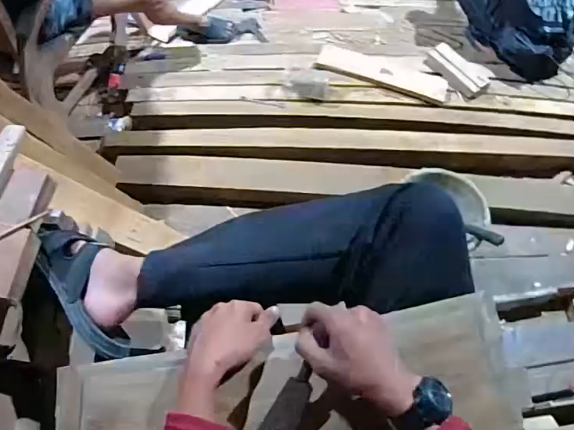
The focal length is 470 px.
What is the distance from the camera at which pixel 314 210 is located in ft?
1.926

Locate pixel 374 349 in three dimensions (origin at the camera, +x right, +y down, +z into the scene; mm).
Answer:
(88, 133, 452)

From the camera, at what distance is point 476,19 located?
1994 millimetres

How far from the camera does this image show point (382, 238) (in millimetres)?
588

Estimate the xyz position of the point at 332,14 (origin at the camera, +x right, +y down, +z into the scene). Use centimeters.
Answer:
(24.6, -101.7, 225.1)

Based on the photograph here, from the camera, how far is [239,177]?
4.613 ft

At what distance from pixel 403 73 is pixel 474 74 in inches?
12.47

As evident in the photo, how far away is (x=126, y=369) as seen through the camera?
1.825 feet

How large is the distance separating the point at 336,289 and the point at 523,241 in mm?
1290

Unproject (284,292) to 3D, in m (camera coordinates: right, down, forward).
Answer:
(-0.002, 0.097, 0.587)

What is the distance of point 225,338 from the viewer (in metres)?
0.528

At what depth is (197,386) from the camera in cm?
49.0

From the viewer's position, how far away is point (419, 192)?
0.592 metres

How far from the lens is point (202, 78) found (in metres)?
1.730
